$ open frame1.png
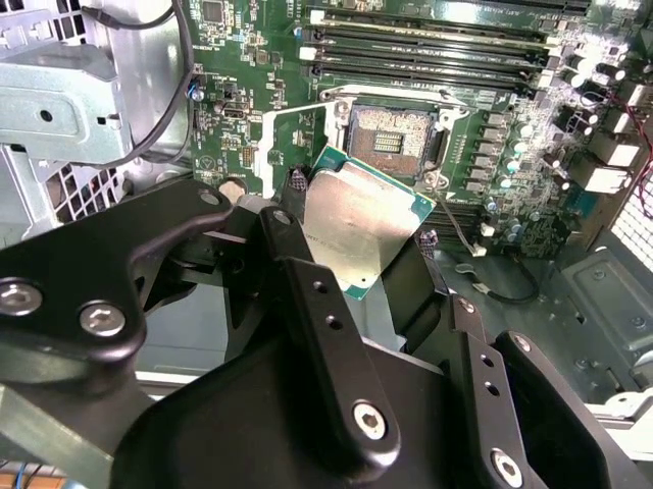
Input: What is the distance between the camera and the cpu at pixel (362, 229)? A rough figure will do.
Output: It's 15 cm away.
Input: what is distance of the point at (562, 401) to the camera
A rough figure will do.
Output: Roughly 9 cm from the viewpoint.
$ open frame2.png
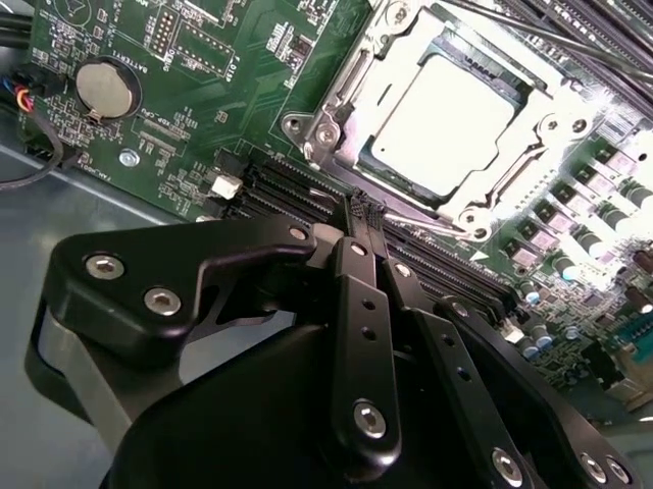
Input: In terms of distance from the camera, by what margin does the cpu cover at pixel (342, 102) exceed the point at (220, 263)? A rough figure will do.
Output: Around 6 cm, I think.
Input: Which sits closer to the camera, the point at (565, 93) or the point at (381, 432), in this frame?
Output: The point at (381, 432) is closer to the camera.
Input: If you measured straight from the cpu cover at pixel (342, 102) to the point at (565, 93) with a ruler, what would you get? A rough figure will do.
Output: It comes to 8 cm.
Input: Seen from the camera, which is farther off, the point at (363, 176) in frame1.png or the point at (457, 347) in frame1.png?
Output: The point at (363, 176) in frame1.png sits farther back.
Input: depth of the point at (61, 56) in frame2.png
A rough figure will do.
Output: Maybe 15 cm.
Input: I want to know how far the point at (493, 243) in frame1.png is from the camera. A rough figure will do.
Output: The point at (493, 243) in frame1.png sits about 34 cm away.
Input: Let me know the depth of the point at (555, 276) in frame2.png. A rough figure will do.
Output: The depth is 19 cm.
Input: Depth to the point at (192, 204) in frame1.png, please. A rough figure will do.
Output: The point at (192, 204) in frame1.png sits about 10 cm away.
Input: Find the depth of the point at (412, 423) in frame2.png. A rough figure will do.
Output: Close to 8 cm.
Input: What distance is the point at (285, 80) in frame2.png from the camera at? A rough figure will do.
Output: Approximately 15 cm.
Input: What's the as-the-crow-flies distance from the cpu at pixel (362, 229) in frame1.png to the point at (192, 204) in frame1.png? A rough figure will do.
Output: Looks like 7 cm.
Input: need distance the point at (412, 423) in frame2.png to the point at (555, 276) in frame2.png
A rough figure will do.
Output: It's about 15 cm.
